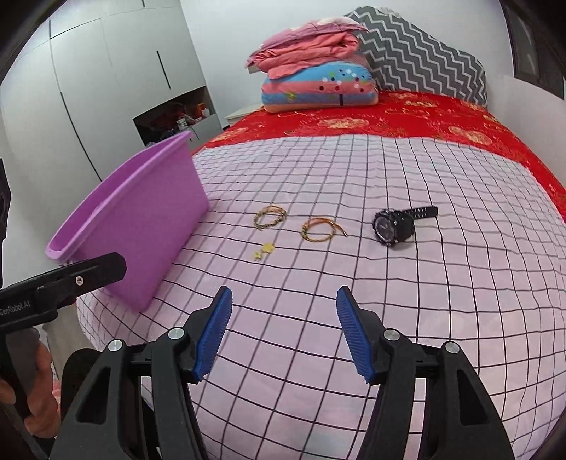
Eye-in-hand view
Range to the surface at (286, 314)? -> 10.6 in or so.
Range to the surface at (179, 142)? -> 13.4 in or so.
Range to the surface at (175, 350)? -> 2.5 in or so.
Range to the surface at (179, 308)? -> 12.2 in or so.
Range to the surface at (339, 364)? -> 8.2 in or so.
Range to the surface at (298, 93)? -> 37.4 in or so.
